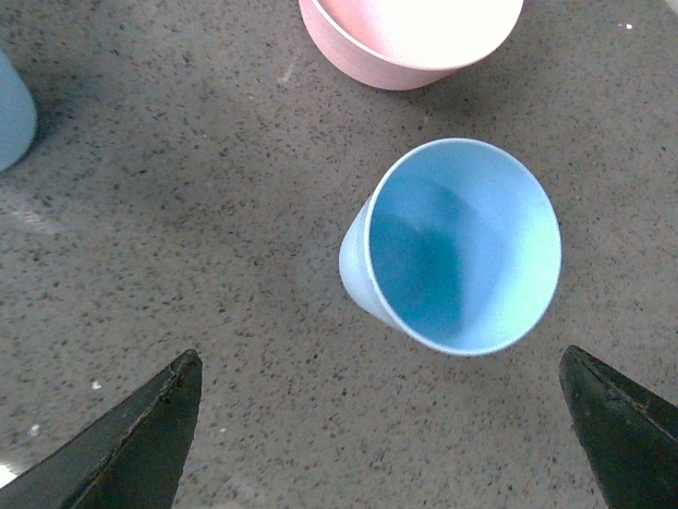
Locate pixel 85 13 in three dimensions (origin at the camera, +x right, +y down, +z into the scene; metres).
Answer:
(-0.122, -0.116, 0.210)

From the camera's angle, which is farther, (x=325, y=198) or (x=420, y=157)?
(x=325, y=198)

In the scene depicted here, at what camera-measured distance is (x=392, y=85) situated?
0.229 m

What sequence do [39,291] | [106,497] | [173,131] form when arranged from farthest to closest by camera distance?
[173,131], [39,291], [106,497]

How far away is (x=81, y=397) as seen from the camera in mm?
187

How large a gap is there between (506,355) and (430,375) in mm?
48

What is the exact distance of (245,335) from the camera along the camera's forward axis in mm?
208

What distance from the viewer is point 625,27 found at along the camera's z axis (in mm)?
299

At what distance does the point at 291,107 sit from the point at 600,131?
20.2cm

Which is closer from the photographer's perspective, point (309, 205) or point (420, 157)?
point (420, 157)

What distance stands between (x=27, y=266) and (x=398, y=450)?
7.63 inches

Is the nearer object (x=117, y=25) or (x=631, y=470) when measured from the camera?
(x=631, y=470)

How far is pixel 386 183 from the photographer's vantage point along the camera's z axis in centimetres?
15.1

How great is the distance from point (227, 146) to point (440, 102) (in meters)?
0.125

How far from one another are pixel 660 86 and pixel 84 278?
377 millimetres

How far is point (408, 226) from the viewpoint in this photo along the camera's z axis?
8.90 inches

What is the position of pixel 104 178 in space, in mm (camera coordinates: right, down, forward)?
(-109, -35, 202)

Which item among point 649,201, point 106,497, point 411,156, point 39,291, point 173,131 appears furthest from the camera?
point 649,201

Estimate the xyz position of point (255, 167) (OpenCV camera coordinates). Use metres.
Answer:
(-0.042, -0.044, 0.220)

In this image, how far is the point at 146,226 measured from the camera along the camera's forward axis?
20.3cm

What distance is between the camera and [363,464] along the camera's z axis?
0.214 metres

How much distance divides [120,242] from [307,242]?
3.44 inches

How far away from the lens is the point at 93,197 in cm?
19.9
